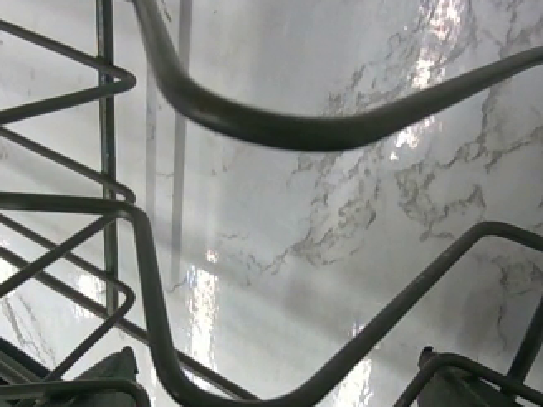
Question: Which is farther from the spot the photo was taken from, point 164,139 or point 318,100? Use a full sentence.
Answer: Between point 164,139 and point 318,100, the greater distance from the camera belongs to point 164,139.

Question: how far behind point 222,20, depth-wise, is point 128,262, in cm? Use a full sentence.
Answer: Along the depth axis, point 128,262 lies beyond point 222,20 by 5.4 centimetres.

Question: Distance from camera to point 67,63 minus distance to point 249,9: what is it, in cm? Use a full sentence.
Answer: Seen from the camera, point 67,63 lies further off than point 249,9 by about 4.2 centimetres.

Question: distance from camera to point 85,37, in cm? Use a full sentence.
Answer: Point 85,37 is at a depth of 18.6 centimetres.

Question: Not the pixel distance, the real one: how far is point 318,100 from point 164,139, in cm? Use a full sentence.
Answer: From point 318,100 to point 164,139 it is 5.2 centimetres.

